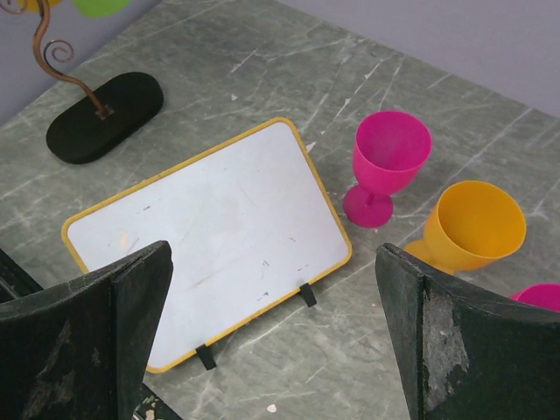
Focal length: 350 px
If the robot picked up the whiteboard seen at (x=243, y=213), it would carry it to the pink plastic goblet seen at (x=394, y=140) by moving it to the right in the frame.
The vertical direction in the picture that takes the whiteboard seen at (x=243, y=213) to the pink plastic goblet is up.
